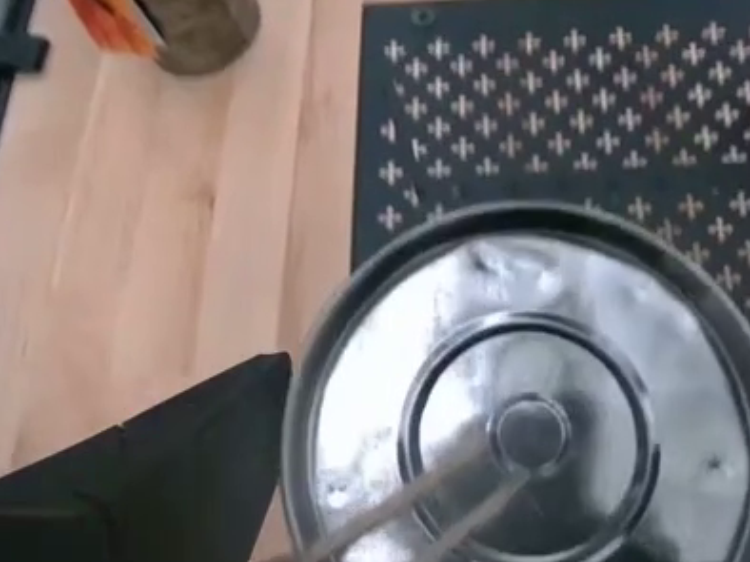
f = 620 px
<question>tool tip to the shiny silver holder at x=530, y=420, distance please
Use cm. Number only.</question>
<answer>1.2</answer>
